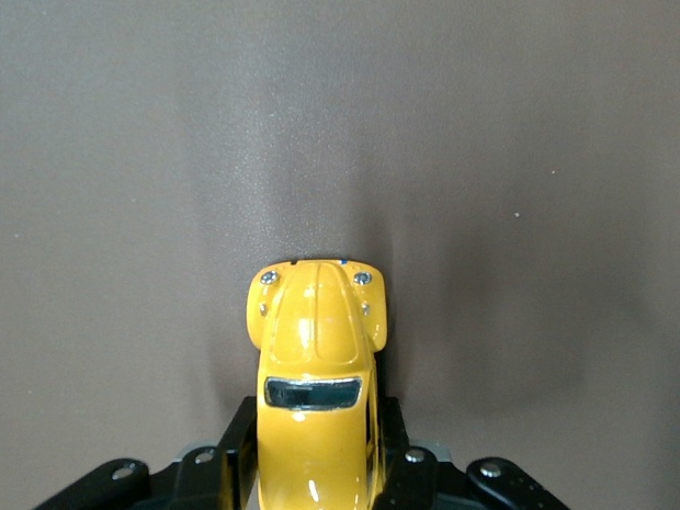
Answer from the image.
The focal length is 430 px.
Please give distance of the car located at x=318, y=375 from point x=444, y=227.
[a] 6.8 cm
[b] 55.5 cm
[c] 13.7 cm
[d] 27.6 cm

a

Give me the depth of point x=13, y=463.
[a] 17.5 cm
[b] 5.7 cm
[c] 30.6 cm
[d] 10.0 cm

a

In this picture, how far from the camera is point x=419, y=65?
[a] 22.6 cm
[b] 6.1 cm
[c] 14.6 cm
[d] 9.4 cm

c

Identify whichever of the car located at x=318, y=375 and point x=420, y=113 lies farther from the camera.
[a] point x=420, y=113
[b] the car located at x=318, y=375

a

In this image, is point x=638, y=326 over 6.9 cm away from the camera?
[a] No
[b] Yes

b

